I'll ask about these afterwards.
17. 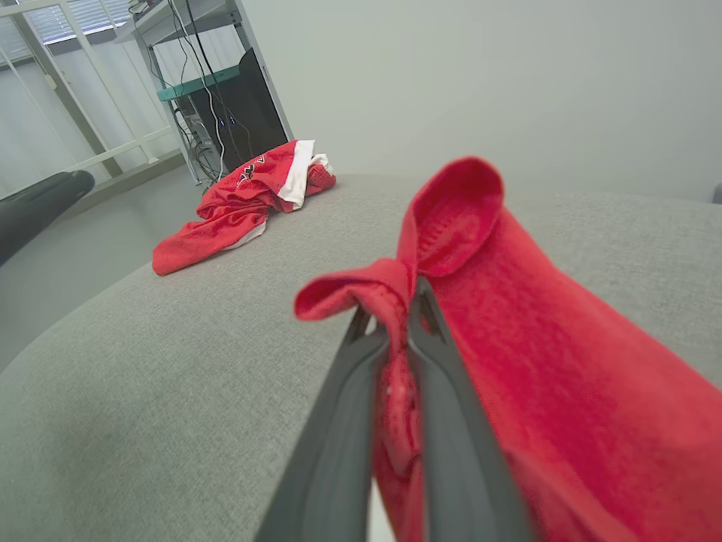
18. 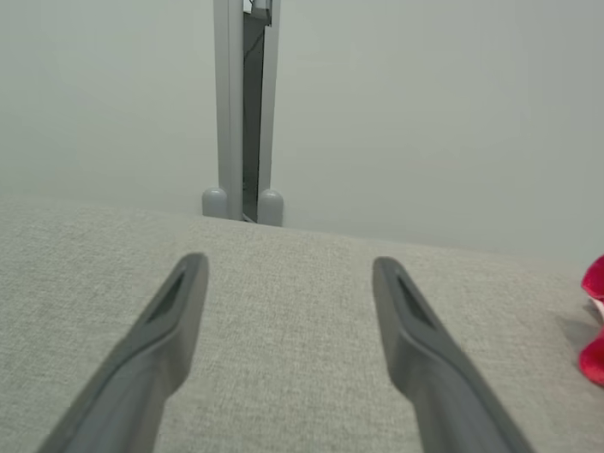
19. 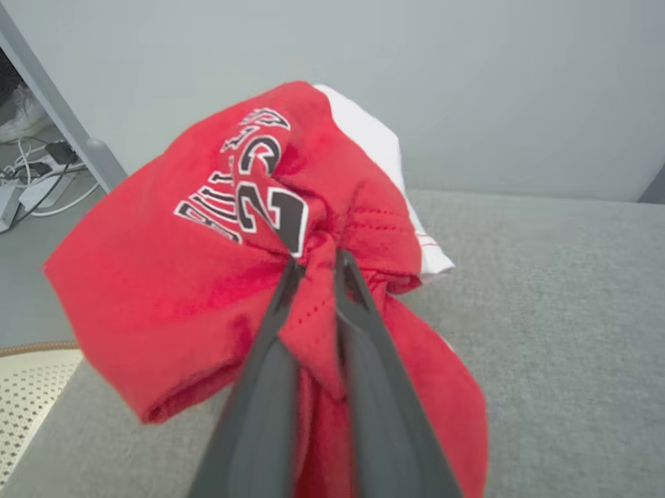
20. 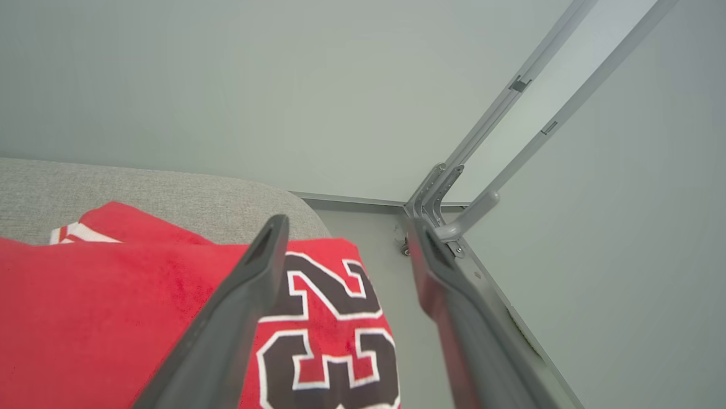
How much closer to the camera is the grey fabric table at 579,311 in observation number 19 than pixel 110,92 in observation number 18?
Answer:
15.6 inches
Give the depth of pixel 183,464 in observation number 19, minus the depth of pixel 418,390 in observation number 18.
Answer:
3.3 inches
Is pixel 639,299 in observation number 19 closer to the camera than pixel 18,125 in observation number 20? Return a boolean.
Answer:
true
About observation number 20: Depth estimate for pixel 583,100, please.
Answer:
about 24.2 inches
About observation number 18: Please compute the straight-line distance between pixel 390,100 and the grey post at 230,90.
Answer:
about 8.5 inches
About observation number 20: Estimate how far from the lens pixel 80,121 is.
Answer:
about 17.7 inches
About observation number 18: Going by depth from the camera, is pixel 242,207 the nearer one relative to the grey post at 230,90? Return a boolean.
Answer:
false
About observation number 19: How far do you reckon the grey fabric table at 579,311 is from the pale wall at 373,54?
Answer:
about 15.4 inches
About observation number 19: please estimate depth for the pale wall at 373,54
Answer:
about 17.0 inches
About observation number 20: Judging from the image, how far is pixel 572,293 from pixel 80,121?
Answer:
about 38.1 inches
